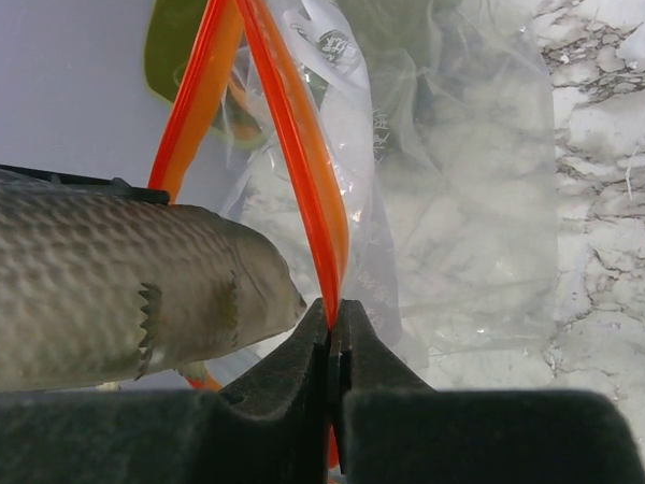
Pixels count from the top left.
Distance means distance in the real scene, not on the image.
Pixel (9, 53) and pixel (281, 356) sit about 631 mm from each other.
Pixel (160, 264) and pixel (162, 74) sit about 588 mm from each other.
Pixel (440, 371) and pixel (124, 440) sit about 444 mm from each other.
